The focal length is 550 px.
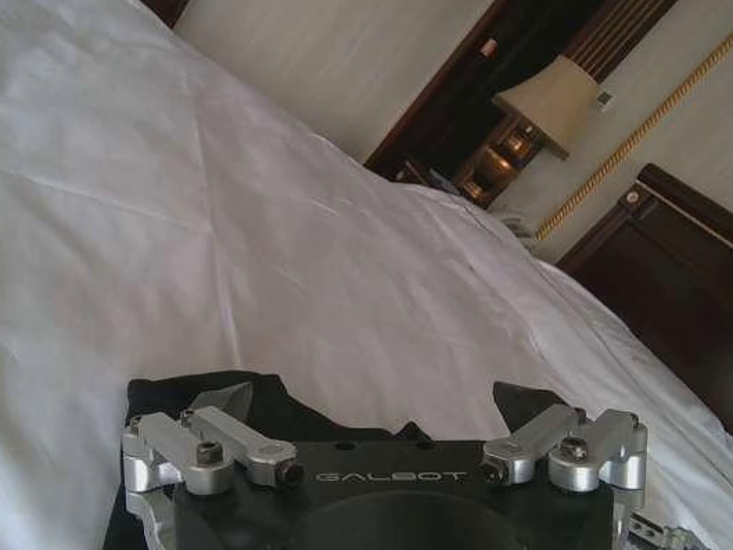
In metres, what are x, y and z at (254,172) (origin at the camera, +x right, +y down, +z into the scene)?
(-0.165, -0.150, 0.792)

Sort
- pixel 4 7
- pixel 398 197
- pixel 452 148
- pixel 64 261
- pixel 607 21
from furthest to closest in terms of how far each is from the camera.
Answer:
pixel 452 148, pixel 607 21, pixel 398 197, pixel 4 7, pixel 64 261

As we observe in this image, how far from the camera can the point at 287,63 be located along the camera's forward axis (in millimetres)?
3230

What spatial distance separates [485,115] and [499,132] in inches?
35.94

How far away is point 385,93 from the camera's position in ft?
11.702

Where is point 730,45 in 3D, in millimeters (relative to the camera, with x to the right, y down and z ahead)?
(1442, -913, 2196)

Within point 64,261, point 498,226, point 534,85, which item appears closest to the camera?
point 64,261

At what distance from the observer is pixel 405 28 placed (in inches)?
131.77

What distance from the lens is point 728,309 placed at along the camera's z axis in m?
1.853

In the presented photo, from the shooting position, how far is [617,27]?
2610mm

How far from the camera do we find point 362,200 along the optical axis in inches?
44.44

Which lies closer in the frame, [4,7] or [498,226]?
[4,7]

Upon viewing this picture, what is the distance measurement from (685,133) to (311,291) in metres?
2.150

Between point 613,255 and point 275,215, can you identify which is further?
point 613,255

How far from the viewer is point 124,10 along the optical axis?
0.974m

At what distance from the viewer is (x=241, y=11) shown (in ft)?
9.747

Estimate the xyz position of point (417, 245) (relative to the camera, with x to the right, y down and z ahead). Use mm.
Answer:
(103, -59, 1114)

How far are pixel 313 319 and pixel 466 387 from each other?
248 mm

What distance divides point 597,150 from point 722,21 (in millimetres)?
667

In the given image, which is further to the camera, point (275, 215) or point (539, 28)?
point (539, 28)

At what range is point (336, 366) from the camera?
53.1 cm

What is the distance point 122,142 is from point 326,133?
311.1 cm

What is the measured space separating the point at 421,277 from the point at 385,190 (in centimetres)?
58.6
